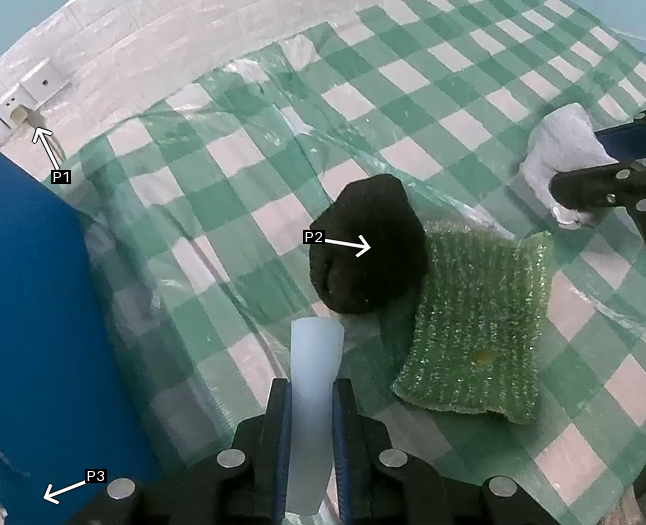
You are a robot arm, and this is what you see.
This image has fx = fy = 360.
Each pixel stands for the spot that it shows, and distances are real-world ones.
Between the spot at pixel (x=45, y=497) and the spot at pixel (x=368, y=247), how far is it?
Roughly 160 millimeters.
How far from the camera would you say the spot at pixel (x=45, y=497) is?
Roughly 71 millimeters.
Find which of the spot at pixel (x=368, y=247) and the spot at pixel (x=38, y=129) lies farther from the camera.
The spot at pixel (x=38, y=129).
